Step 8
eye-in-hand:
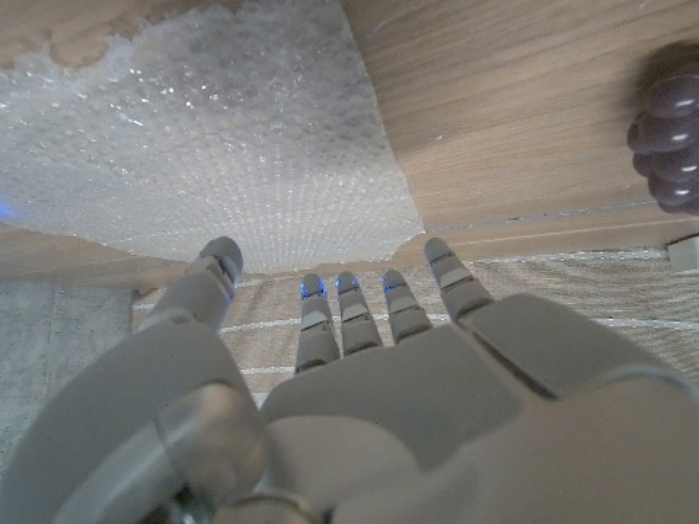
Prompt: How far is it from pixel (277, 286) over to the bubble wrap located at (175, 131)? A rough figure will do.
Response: 66 cm

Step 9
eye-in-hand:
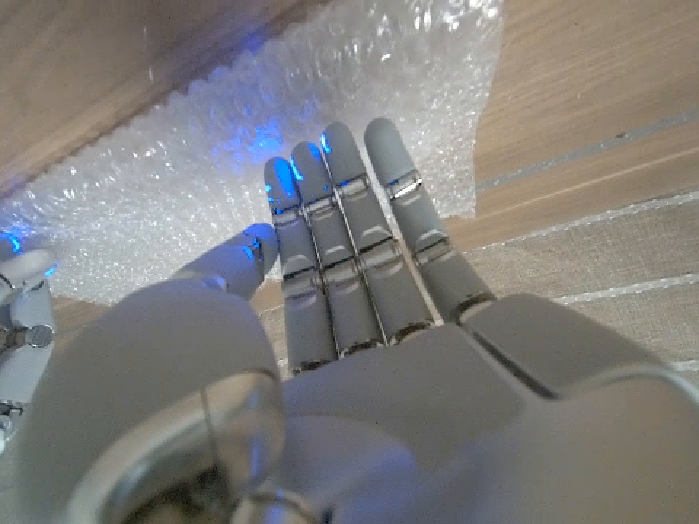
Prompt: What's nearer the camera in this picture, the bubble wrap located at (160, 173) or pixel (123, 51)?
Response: pixel (123, 51)

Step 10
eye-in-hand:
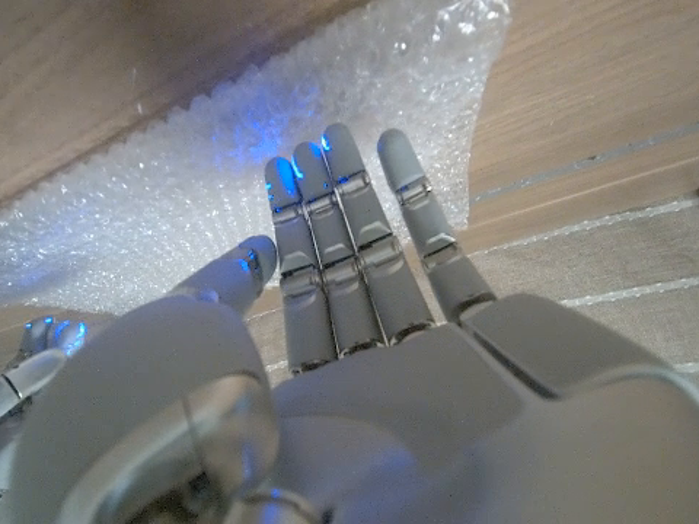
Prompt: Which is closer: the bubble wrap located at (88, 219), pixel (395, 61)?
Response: pixel (395, 61)

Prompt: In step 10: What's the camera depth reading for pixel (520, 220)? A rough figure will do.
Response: 44 cm

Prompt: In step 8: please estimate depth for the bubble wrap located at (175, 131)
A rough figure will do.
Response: 18 cm

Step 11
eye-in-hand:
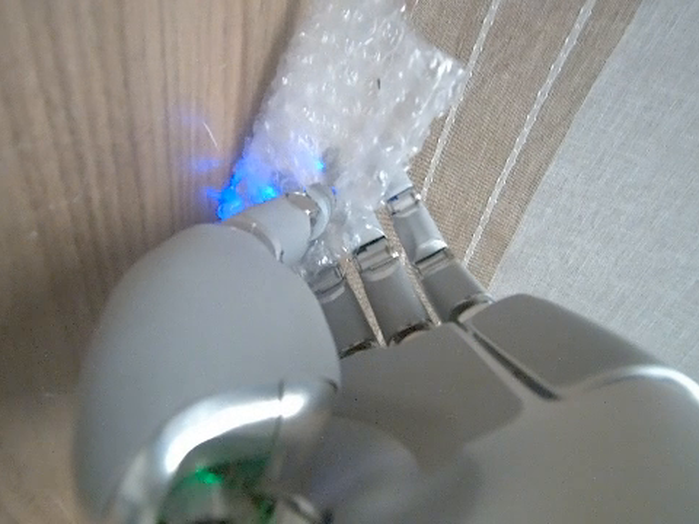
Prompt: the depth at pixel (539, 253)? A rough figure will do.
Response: 56 cm

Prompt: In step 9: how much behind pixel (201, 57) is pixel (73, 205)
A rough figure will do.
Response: 6 cm

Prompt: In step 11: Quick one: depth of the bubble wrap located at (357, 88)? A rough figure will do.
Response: 13 cm

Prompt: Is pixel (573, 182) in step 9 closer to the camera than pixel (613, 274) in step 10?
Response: yes

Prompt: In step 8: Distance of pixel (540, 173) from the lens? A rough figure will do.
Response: 27 cm

